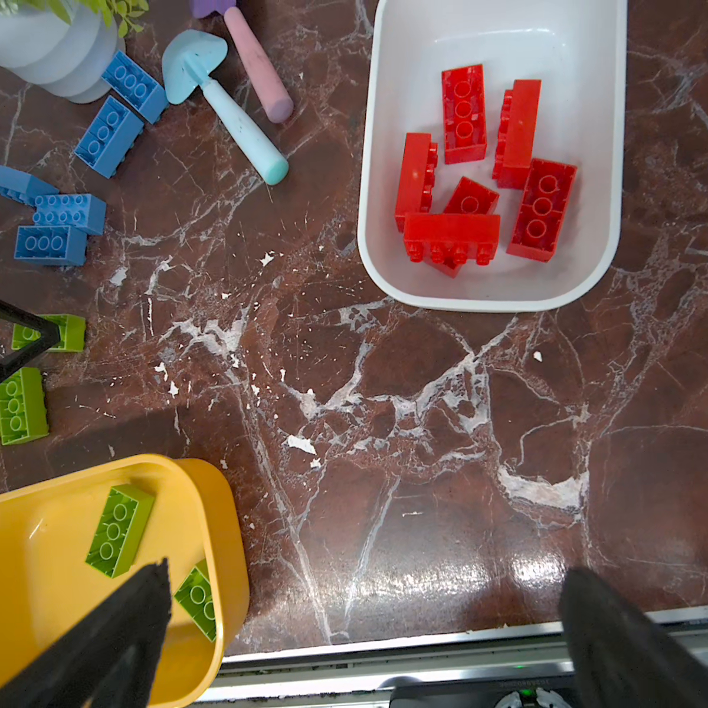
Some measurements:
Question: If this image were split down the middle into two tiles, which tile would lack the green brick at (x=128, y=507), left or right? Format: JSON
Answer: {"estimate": "right"}

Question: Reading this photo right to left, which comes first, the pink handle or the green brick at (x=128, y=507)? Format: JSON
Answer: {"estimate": "the pink handle"}

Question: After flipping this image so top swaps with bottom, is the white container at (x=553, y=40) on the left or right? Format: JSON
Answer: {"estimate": "right"}

